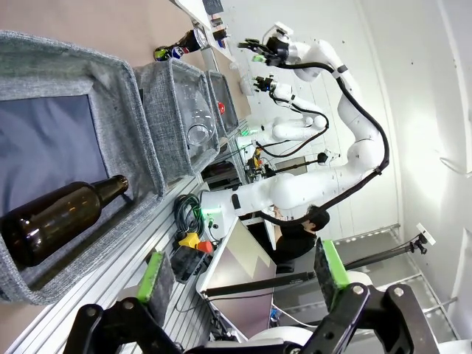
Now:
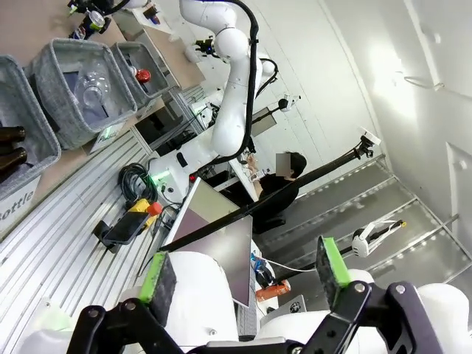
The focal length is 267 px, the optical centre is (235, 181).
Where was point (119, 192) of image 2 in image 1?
[171, 221]
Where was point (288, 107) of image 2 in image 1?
[327, 162]
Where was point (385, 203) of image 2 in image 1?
[389, 272]
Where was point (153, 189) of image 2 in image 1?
[201, 223]
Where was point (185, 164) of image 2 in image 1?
[238, 206]
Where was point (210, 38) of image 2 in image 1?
[270, 78]
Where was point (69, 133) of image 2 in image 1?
[167, 169]
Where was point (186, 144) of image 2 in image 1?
[242, 187]
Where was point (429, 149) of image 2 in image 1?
[446, 230]
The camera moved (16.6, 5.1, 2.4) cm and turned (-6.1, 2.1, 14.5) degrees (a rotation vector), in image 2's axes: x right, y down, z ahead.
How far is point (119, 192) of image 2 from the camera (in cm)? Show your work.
Match in image 1: (171, 221)
Lens distortion: too large to triangulate
Depth ≈ 78.6 cm
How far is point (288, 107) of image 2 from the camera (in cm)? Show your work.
Match in image 1: (327, 162)
Lens distortion: small
With the camera's turn undone = (327, 162) rotated by (6.1, -2.1, -14.5) degrees = (307, 112)
Shift in x = 307 − 288 = 19 px
Pixels from centre = 307 − 235 = 72 px
Depth = (focal length × move right − pixels from centre × move ahead) / shift = (267 × 16.6 − 72 × 2.4) / 19 = (4432.2 − 172.8) / 19 = 4259.4 / 19 = 224.2 cm
